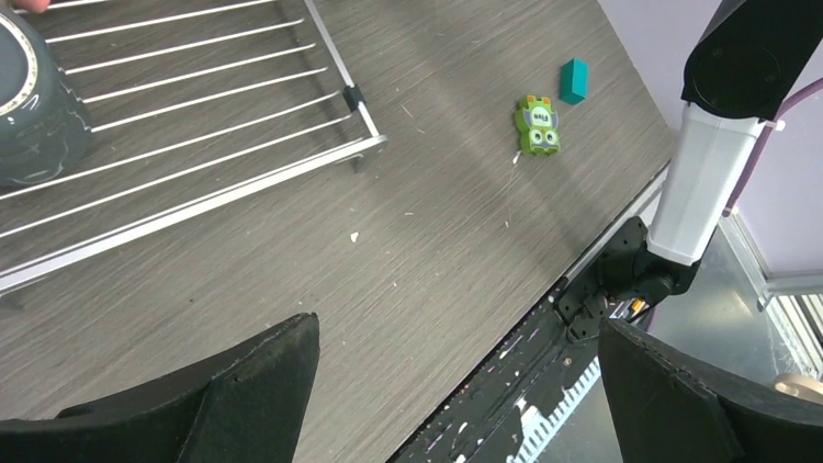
<question>Were this image turned on its side counterclockwise, would the dark grey mug be shown above or below the teal block at (573,85)?</question>
<answer>below</answer>
<question>If a robot used the green owl toy's position as its estimate of where the dark grey mug is, which way would that estimate be off in the image, right or left?</question>
<answer>right</answer>
<question>If the camera faces along -z, as in OpenGL, which would have the larger z coordinate, the dark grey mug or the teal block at (573,85)?</question>
<answer>the dark grey mug</answer>
<question>If an editor dragged the two together until they overlapped, respecting occlusion by depth, which of the dark grey mug or the teal block at (573,85) would stay fully visible?</question>
<answer>the dark grey mug</answer>
<question>Assuming grippers parked at each side edge of the image and the closer one picks things up, will the left gripper pick up the teal block at (573,85)?</question>
<answer>no</answer>
